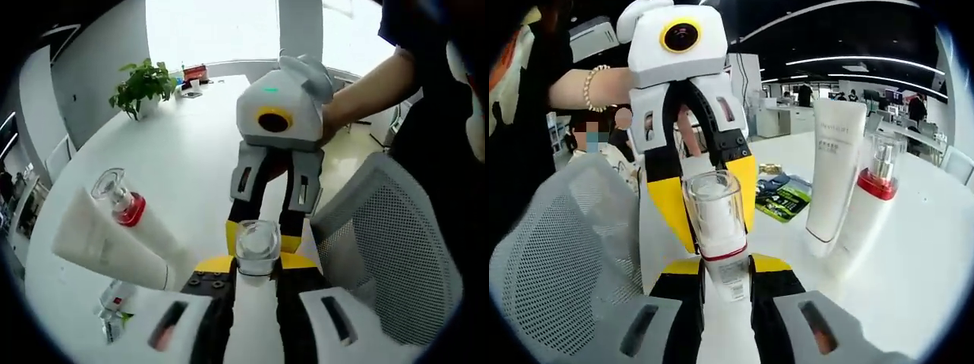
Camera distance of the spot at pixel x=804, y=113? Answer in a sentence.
The z-distance from the camera to the spot at pixel x=804, y=113 is 253.3 cm.
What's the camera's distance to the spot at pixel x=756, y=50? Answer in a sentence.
Relative to the camera, the spot at pixel x=756, y=50 sits at a depth of 365.5 cm.
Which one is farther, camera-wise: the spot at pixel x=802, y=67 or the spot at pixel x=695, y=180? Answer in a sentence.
When the spot at pixel x=802, y=67 and the spot at pixel x=695, y=180 are compared by camera distance, the farther is the spot at pixel x=802, y=67.
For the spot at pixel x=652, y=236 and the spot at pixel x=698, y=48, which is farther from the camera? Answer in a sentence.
Of the spot at pixel x=652, y=236 and the spot at pixel x=698, y=48, the more remote from the camera is the spot at pixel x=652, y=236.
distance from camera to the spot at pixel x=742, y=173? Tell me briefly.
The spot at pixel x=742, y=173 sits 10.8 cm from the camera.
